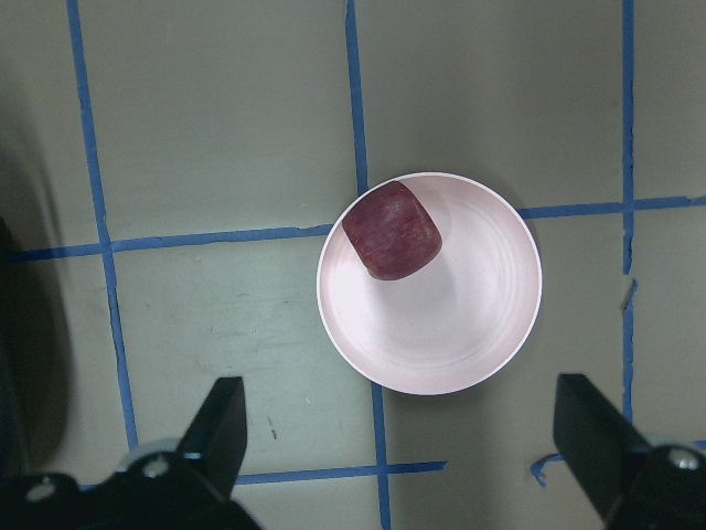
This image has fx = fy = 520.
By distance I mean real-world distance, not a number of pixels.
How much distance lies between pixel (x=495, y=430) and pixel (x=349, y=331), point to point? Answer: 17.4 centimeters
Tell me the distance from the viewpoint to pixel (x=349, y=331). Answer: 47.4 centimeters
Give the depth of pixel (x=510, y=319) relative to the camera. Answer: 47.2 centimeters
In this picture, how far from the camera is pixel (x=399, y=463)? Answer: 50.3 centimeters
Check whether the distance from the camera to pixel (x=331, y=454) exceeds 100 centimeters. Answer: no
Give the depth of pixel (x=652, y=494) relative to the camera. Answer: 8.6 centimeters
